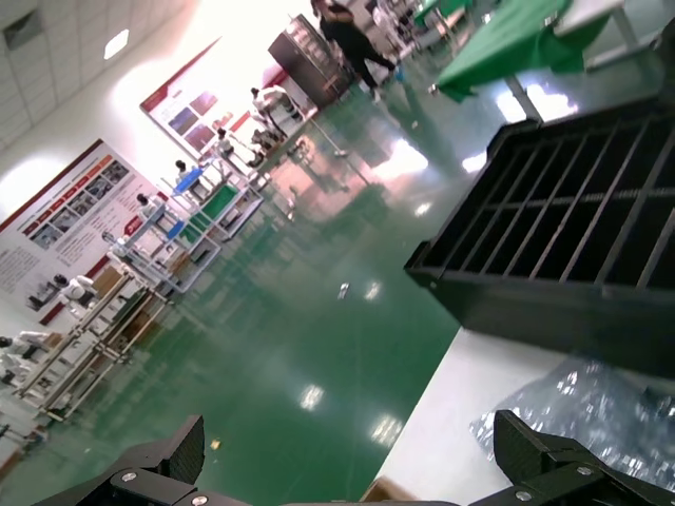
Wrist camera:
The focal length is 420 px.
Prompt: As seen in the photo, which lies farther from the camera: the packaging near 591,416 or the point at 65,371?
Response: point at 65,371

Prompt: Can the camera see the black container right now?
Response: Yes

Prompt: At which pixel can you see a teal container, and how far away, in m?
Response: No teal container in this image

